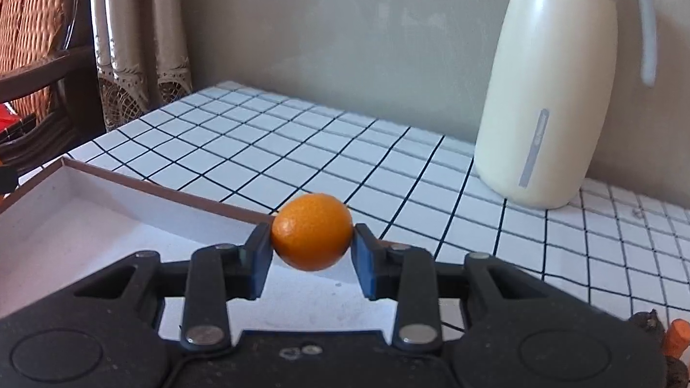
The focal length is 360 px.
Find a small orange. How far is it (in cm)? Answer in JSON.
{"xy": [311, 233], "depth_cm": 12.9}
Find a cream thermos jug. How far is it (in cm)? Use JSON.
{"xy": [554, 60], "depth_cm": 25.8}
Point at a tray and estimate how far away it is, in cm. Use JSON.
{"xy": [77, 218], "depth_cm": 28.6}
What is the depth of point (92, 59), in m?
0.658
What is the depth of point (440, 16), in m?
0.423
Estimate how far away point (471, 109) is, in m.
0.446
